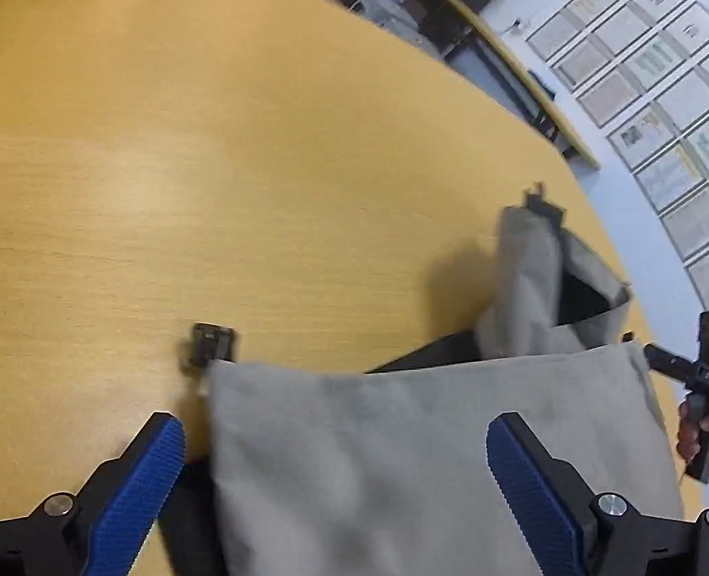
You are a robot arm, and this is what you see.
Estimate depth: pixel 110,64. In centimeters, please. About 20.4 cm from the camera.
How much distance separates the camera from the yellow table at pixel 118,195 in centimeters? Roughly 17.1 cm from the viewpoint.
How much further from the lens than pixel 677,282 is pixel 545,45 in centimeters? Around 53.0 cm deeper.
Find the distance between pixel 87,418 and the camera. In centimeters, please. That's 12.1 cm.
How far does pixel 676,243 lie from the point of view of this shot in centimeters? Looks like 152.2 cm.
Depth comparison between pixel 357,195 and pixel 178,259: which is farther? Looks like pixel 357,195.
